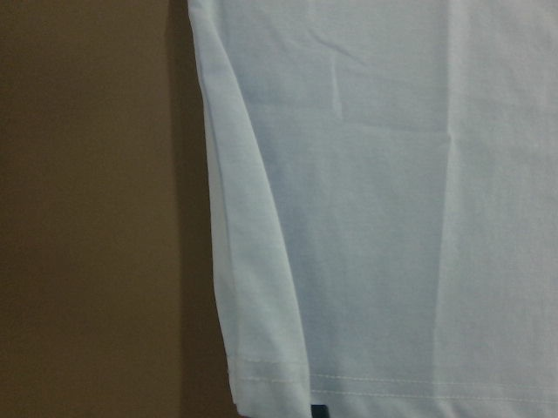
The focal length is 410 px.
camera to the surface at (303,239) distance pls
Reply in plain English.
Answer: The picture puts the surface at (303,239) at a depth of 184 mm.
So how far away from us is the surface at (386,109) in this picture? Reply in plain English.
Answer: In this image, the depth of the surface at (386,109) is roughly 199 mm.
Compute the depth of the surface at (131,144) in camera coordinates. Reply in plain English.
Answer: Relative to the camera, the surface at (131,144) sits at a depth of 174 mm.
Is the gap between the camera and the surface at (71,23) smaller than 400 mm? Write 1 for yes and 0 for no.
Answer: 1
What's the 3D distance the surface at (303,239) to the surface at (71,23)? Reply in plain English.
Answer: From the surface at (303,239) to the surface at (71,23) it is 138 mm.
